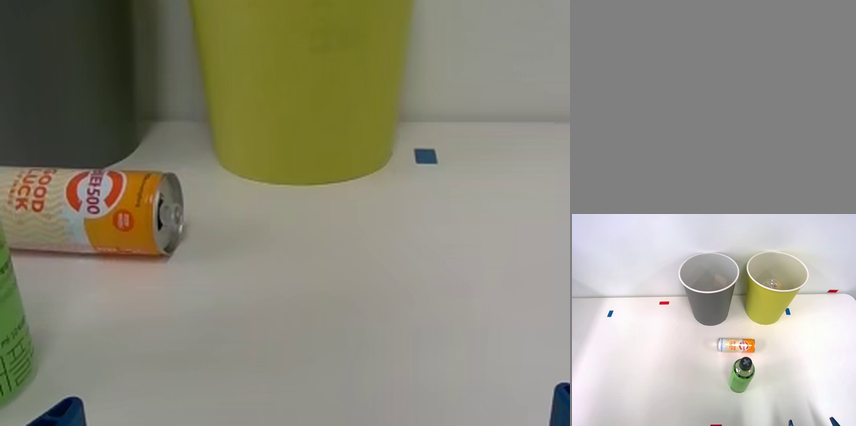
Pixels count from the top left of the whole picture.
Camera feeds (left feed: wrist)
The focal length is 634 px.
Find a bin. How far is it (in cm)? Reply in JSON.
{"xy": [303, 18], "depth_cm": 44.3}
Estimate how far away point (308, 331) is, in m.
0.334
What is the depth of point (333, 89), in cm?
47.5
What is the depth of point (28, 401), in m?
0.287
